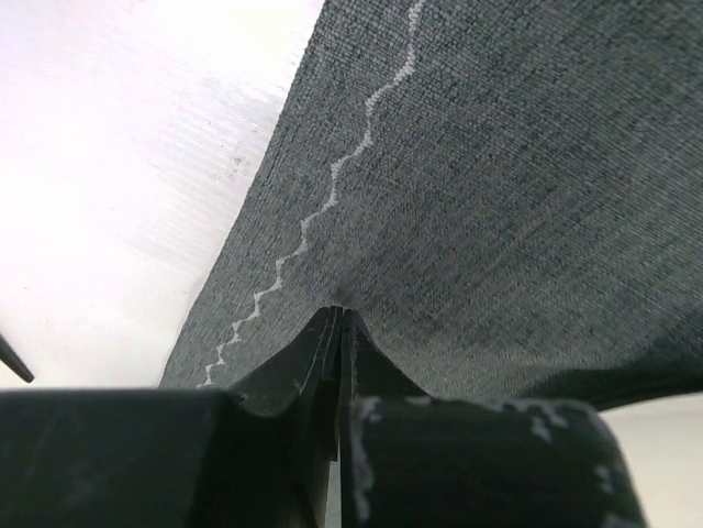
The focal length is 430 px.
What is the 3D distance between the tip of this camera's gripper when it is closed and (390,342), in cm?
2.5

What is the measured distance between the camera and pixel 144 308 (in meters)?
0.182

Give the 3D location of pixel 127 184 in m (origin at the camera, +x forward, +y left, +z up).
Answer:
(0.137, 0.073, 0.027)

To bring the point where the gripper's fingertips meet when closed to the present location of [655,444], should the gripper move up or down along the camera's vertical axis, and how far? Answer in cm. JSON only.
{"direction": "down", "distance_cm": 4.8}

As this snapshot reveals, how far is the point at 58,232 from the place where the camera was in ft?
0.527

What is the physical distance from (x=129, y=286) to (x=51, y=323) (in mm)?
70

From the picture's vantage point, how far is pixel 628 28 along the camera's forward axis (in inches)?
3.26

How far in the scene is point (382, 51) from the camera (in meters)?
0.095

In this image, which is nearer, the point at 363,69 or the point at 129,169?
the point at 363,69

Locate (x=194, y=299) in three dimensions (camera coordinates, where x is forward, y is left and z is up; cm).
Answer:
(17.0, 6.4, -1.2)

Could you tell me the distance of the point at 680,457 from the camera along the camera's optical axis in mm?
157

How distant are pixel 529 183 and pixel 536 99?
2.1cm

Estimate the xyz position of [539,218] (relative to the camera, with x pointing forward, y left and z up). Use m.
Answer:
(0.115, -0.049, 0.013)

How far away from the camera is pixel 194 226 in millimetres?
143

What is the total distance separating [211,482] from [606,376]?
0.155 metres

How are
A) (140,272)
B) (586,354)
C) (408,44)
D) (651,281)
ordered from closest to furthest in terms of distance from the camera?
(408,44), (651,281), (586,354), (140,272)

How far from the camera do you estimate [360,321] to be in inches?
4.98

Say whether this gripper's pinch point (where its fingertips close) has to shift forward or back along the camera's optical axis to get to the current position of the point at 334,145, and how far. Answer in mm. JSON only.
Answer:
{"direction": "back", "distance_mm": 37}

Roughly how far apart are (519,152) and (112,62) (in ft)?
0.348

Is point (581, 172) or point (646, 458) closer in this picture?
point (581, 172)

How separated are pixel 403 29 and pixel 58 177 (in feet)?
0.400

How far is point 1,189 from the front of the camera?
0.151 m

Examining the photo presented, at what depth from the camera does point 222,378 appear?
8.17 inches

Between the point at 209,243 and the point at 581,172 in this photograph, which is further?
the point at 209,243

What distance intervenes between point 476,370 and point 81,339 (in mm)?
189

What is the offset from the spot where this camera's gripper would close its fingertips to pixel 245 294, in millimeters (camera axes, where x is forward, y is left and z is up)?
(12, 37, 6)

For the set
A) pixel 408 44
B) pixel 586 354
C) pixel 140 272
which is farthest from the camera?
pixel 140 272
